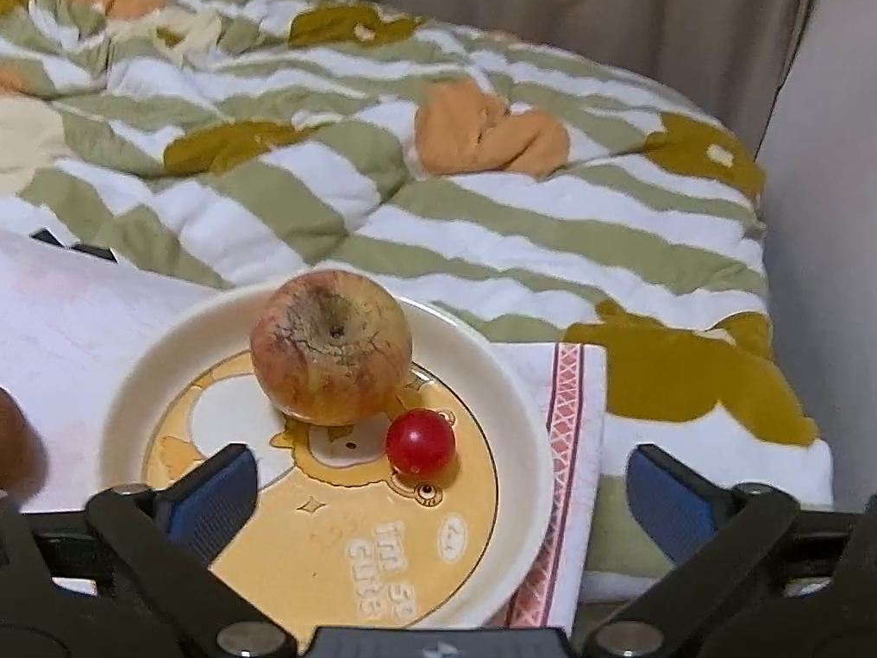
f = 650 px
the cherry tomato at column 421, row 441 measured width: 3 cm
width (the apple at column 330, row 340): 7 cm
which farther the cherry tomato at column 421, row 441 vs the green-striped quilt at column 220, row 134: the green-striped quilt
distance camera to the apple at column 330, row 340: 27 cm
